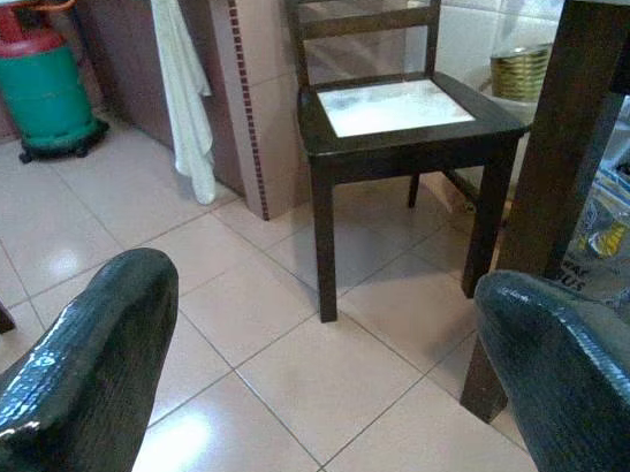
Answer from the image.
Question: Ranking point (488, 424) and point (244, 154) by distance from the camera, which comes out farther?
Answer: point (244, 154)

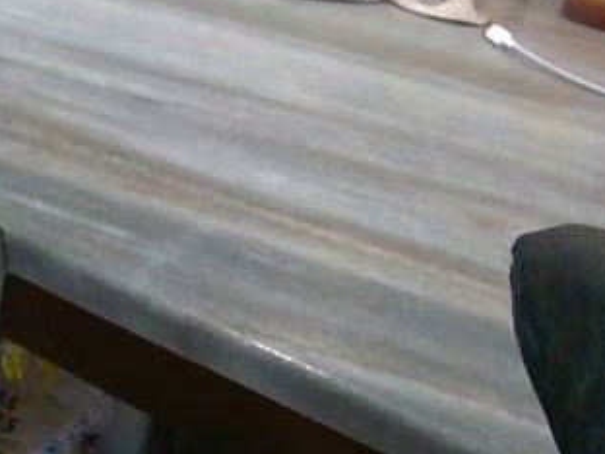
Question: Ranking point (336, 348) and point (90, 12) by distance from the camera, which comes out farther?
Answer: point (90, 12)

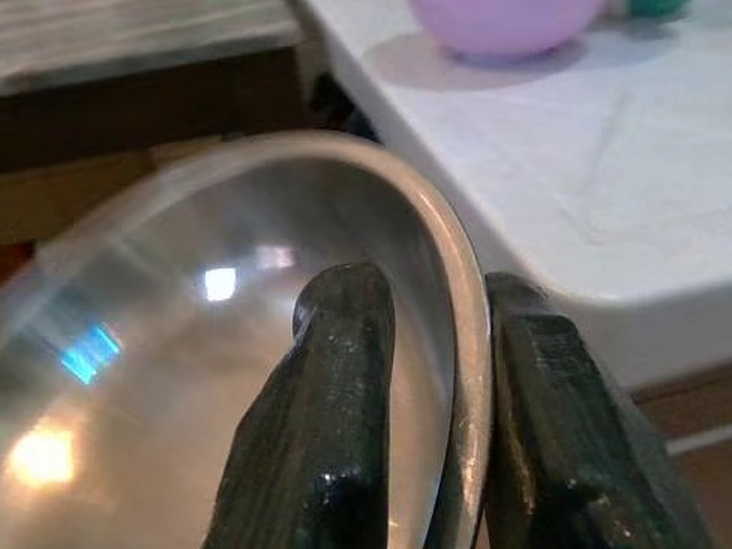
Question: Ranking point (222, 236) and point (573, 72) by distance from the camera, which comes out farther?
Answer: point (573, 72)

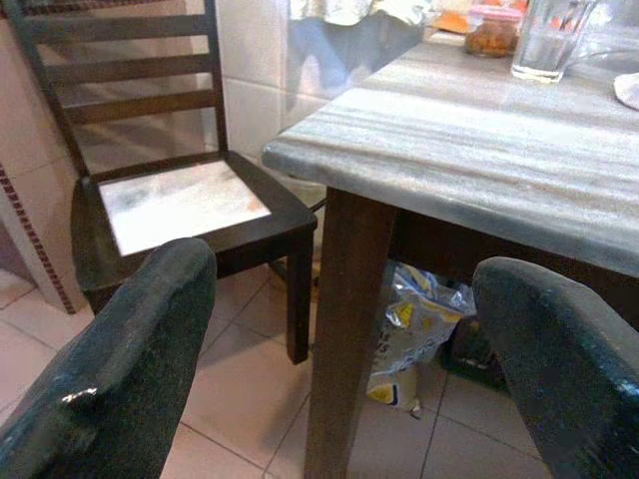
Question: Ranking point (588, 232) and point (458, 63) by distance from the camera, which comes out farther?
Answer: point (458, 63)

